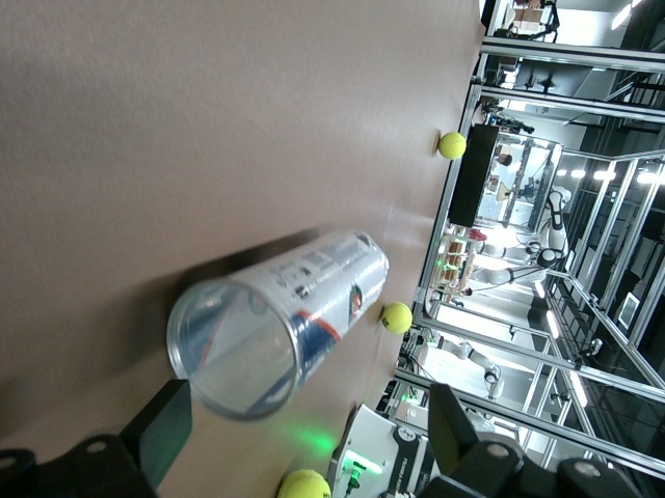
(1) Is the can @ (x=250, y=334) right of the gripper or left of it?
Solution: My answer: left.
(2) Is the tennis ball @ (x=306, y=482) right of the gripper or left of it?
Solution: My answer: left.
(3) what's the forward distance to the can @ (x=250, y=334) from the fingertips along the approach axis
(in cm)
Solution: Around 5.7 centimeters to go.
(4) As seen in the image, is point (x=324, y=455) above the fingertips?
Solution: No.
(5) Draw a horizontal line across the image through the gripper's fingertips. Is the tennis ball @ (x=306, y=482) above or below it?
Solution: In the image, the tennis ball @ (x=306, y=482) is below the gripper's fingertips.
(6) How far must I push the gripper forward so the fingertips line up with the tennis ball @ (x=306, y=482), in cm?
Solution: 29.4 centimeters in the pointing direction.
